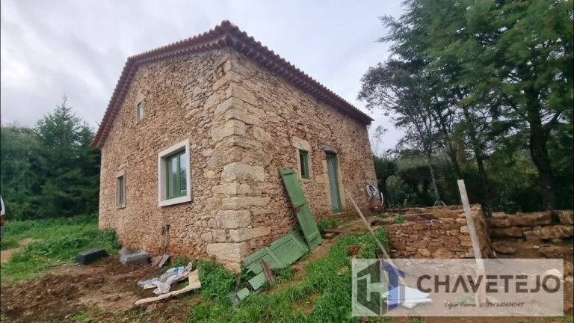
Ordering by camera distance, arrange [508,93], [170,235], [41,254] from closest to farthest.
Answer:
[508,93] < [170,235] < [41,254]

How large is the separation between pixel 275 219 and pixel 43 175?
1667cm

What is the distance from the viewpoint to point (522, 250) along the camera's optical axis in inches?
157

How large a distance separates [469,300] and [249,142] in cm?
430

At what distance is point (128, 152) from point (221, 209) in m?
5.70

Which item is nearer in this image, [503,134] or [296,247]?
[503,134]

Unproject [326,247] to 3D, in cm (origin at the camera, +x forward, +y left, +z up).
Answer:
(508, -81, -177)

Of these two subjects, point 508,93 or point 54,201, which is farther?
point 54,201

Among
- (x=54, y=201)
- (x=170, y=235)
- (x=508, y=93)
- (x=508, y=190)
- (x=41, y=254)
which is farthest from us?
(x=54, y=201)

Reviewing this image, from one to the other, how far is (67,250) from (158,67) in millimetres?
6617

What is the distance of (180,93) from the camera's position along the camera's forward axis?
6.08 metres

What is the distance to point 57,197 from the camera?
45.4ft

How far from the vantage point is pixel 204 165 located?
17.0ft

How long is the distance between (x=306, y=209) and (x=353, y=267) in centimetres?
199

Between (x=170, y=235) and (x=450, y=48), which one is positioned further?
(x=170, y=235)

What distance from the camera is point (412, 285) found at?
13.8 feet

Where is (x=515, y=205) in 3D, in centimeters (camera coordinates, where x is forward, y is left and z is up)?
(432, -401, -77)

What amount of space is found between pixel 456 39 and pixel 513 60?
1.05 metres

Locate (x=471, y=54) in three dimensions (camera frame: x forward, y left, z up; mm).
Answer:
(3887, -2923, 1683)

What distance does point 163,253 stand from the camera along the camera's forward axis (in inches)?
241

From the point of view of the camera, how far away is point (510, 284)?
3527 millimetres

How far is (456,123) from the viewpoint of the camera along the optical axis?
475 centimetres

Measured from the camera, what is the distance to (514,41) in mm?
3479
